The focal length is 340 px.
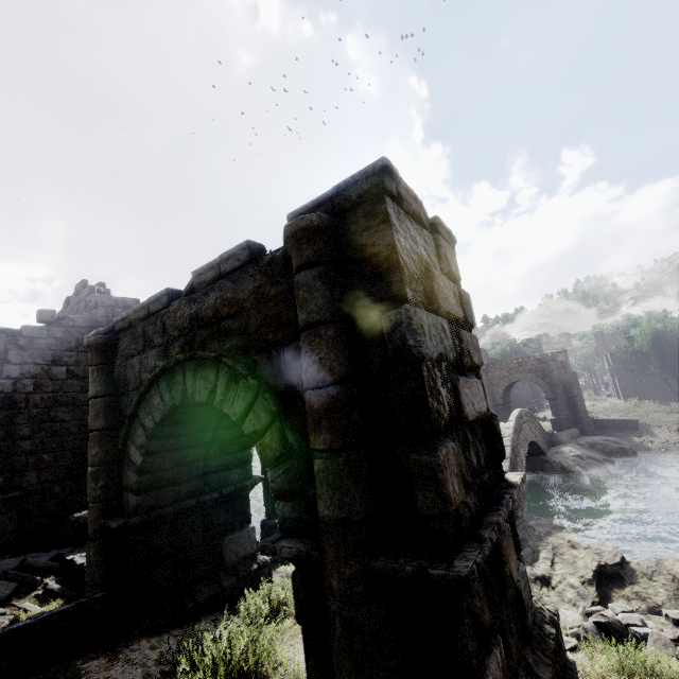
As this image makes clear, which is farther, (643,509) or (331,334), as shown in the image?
(643,509)

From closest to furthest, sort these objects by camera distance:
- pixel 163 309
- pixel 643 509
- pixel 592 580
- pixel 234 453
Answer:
1. pixel 163 309
2. pixel 234 453
3. pixel 592 580
4. pixel 643 509

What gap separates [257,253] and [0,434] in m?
9.66

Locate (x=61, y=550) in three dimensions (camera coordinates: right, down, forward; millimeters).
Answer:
(-7069, 5345, 8617)

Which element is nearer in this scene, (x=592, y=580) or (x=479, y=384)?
(x=479, y=384)

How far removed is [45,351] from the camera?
32.8ft

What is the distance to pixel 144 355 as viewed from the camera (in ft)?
20.2

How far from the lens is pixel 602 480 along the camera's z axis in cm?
1900

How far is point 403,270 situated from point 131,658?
662cm

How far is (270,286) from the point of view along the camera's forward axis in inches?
172

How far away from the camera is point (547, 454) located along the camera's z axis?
20219mm

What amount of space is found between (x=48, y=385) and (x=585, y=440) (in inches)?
1122

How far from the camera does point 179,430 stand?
6148 mm

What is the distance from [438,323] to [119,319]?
623cm

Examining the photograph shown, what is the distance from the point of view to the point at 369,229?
140 inches

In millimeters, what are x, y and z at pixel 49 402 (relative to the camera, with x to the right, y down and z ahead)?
(-8387, 1825, 9812)

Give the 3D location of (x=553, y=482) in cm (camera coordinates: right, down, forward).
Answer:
(1190, 794, 1889)

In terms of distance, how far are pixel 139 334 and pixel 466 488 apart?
5.99 meters

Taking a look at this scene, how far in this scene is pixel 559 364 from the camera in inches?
1112

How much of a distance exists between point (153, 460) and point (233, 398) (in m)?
2.75

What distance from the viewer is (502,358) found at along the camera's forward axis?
224ft

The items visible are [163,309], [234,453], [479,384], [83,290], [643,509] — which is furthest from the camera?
[643,509]
